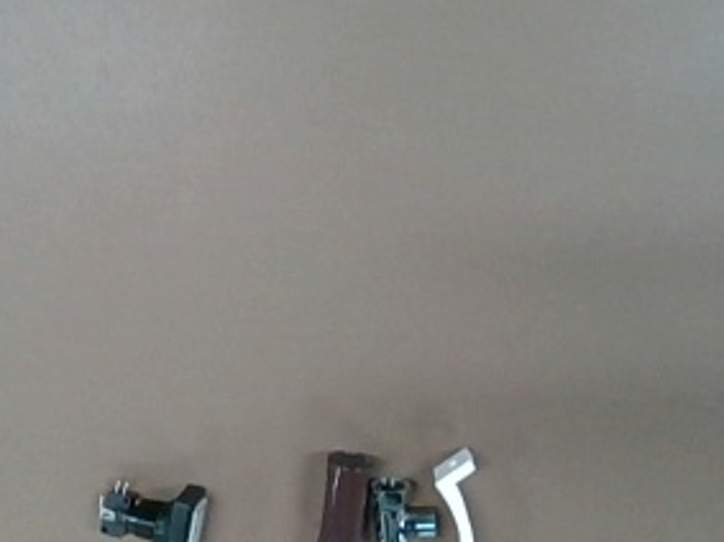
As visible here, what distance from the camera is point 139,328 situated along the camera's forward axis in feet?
1.955

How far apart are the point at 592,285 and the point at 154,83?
0.935ft

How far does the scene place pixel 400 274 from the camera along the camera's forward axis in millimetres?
600

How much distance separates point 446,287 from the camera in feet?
1.979

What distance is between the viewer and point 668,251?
1.995 feet

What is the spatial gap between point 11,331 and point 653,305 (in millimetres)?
390

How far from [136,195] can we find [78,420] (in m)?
0.146

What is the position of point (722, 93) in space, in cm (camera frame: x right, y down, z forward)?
(20.5, -10.1, 59.6)

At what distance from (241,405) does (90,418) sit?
0.312 ft

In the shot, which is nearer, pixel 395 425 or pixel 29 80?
pixel 29 80

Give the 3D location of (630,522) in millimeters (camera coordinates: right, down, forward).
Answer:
(167, 159, 632)

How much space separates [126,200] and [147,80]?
0.233 ft

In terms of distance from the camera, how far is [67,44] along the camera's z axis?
0.569 meters

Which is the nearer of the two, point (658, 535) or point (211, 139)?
point (211, 139)

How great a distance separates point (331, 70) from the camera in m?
0.581

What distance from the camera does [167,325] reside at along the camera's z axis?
597 millimetres

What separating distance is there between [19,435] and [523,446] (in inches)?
12.38

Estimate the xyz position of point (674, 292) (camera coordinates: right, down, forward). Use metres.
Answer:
(0.185, 0.014, 0.612)

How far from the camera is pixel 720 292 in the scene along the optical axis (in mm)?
614

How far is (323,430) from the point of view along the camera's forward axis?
0.612 meters
